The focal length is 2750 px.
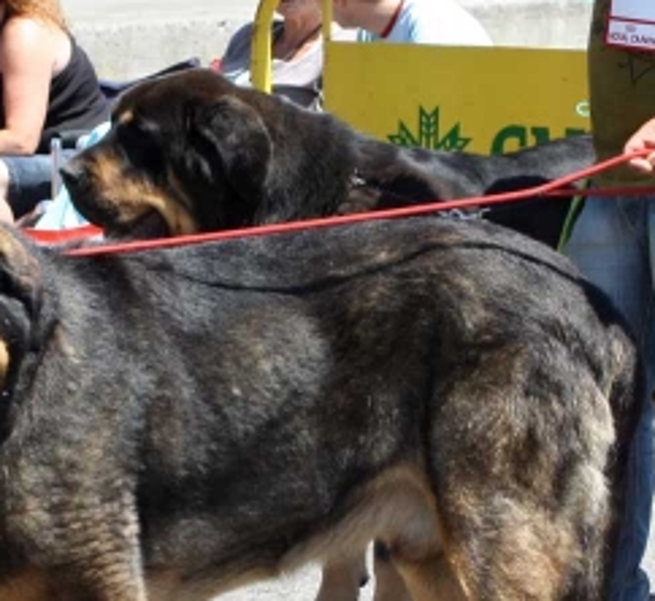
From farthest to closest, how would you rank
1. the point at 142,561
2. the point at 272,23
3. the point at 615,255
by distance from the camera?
the point at 272,23, the point at 615,255, the point at 142,561

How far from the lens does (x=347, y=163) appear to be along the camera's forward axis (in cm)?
618

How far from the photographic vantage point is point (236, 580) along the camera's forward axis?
189 inches

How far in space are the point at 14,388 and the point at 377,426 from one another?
26.0 inches

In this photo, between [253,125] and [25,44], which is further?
[25,44]

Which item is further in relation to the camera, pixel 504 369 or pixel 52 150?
pixel 52 150

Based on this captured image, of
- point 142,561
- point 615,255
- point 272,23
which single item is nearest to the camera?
point 142,561

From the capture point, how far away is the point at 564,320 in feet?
16.0

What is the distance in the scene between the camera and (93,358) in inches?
183

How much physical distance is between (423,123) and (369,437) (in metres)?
3.55

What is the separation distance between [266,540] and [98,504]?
364 millimetres

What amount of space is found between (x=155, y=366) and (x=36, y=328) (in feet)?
0.84

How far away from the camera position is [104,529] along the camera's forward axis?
178 inches

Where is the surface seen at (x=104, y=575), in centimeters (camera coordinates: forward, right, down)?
(450, -36, 45)

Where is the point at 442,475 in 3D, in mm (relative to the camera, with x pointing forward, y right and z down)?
(4753, 199, 302)

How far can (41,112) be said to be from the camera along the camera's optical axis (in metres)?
8.70

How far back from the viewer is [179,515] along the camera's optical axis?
4665 mm

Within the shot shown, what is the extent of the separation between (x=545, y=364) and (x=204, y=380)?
593 millimetres

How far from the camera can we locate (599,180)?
5.96 m

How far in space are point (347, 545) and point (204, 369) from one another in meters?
0.42

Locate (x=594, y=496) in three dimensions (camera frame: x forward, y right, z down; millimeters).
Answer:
(4863, 473, 348)

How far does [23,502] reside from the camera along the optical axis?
4476 mm

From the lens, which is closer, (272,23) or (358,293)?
(358,293)
